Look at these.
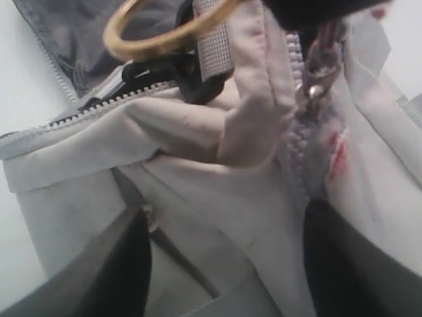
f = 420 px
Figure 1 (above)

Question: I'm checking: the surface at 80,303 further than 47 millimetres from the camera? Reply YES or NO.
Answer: YES

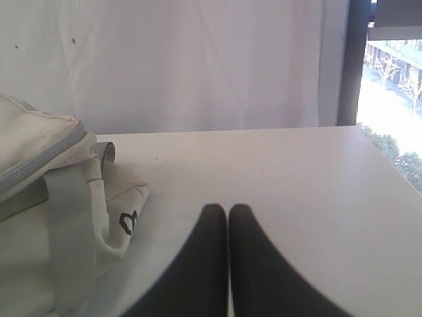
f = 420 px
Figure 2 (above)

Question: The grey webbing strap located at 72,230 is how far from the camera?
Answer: 401 millimetres

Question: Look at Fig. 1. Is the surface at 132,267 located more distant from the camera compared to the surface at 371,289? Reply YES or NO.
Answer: YES

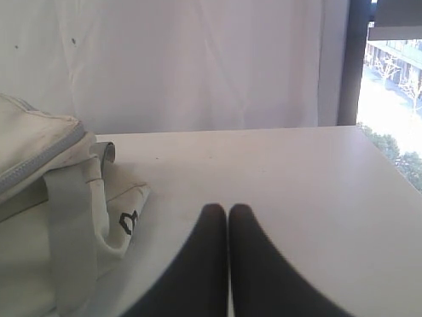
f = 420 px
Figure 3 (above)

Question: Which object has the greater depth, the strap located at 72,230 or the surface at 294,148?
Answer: the surface at 294,148

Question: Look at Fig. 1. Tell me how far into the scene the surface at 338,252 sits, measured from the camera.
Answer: 92 millimetres

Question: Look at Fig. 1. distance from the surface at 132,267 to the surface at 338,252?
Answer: 47 millimetres

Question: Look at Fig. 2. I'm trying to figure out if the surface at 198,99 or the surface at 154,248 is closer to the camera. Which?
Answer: the surface at 154,248

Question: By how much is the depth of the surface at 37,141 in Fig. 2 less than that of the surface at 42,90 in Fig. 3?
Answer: 353 millimetres

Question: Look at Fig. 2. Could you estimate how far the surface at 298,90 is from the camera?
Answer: 813 millimetres

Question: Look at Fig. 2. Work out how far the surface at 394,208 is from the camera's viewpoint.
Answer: 533 millimetres

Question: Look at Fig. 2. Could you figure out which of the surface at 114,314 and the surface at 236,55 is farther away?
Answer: the surface at 236,55

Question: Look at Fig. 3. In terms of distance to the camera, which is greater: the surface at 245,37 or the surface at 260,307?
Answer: the surface at 245,37

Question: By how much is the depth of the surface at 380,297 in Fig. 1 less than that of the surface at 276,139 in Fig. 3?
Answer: 663 millimetres

